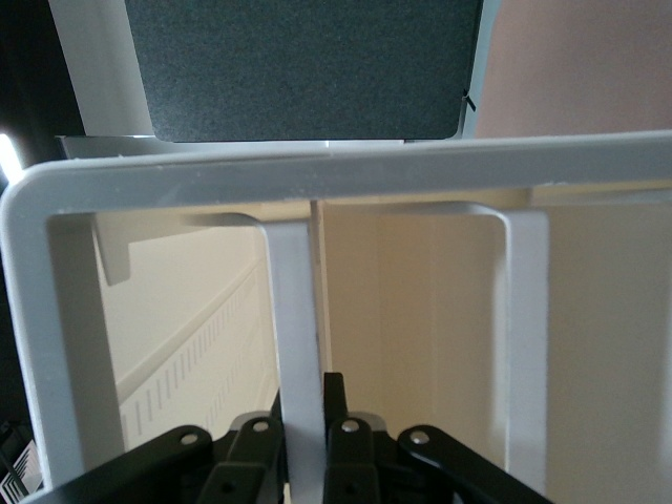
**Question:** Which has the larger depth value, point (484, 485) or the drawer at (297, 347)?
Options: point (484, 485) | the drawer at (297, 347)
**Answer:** the drawer at (297, 347)

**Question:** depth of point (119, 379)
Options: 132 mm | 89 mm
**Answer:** 132 mm

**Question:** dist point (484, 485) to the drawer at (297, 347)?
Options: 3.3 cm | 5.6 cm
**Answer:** 5.6 cm

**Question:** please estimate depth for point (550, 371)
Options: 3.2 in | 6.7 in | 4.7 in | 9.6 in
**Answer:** 6.7 in

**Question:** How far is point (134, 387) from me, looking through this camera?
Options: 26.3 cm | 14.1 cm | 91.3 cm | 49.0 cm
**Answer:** 14.1 cm

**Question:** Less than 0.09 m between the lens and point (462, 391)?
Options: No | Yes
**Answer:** No

